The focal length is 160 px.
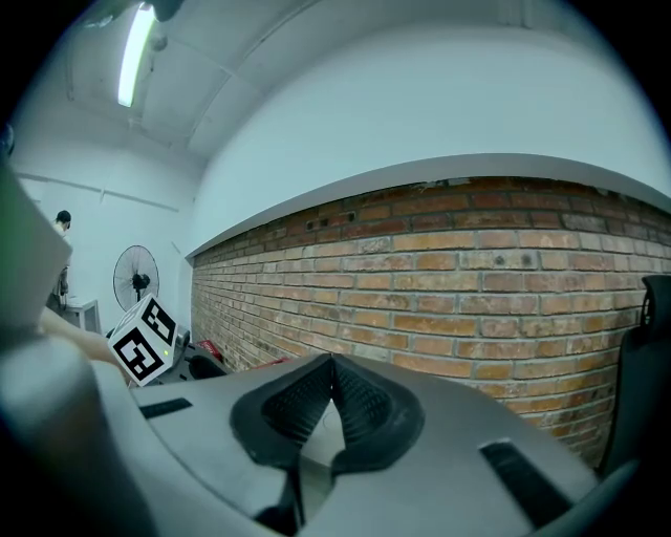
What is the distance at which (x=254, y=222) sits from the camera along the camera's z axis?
738 mm

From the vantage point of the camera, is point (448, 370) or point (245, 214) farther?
point (245, 214)

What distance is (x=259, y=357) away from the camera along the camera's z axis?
74.1 cm

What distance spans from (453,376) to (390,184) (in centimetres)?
56.8

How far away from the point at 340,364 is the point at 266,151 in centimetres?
99.1

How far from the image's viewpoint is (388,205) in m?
0.478

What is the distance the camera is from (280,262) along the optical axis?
0.719m

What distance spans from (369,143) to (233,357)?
135.9cm

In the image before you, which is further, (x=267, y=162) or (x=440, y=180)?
(x=267, y=162)

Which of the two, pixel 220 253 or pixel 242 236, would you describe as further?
pixel 220 253

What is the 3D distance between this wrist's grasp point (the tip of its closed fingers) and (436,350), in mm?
410

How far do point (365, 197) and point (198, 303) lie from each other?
200.0cm

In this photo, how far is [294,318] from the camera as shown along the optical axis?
2.086 feet

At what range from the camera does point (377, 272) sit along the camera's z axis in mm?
477

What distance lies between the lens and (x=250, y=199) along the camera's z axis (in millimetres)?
692

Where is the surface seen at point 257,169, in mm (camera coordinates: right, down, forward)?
(-416, -543, 708)

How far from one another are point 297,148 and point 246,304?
840mm

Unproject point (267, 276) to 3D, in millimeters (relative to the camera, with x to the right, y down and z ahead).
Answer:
(-341, 25, 761)

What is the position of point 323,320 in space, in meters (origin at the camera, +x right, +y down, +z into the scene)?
(-0.044, 0.178, 0.559)

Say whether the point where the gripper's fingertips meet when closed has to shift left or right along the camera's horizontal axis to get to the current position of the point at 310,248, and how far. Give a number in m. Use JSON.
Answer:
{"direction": "left", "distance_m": 0.093}

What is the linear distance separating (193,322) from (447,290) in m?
2.512

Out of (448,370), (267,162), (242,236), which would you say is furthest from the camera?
(242,236)

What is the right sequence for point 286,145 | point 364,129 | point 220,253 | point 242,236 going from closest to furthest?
point 364,129
point 286,145
point 242,236
point 220,253

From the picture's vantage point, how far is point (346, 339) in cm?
50.4

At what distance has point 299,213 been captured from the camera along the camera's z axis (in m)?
0.690

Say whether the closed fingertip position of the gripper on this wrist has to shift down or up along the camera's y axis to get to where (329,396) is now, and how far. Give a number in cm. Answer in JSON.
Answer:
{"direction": "down", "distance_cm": 4.0}

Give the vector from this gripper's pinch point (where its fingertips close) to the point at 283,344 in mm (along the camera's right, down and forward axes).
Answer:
(-225, 273, 546)
